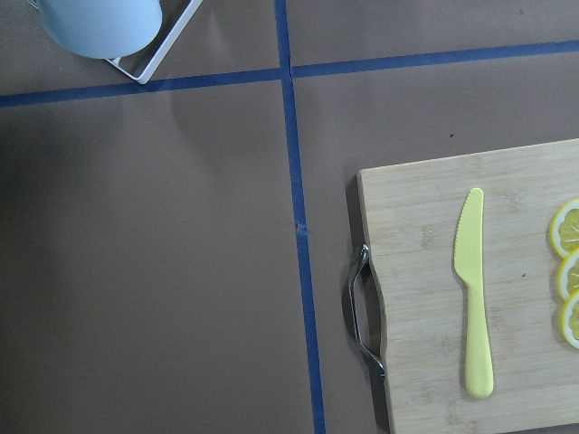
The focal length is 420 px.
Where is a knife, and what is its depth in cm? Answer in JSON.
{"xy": [475, 288], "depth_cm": 35.4}
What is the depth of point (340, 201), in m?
0.365
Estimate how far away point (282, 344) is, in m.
0.368
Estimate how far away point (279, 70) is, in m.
0.363
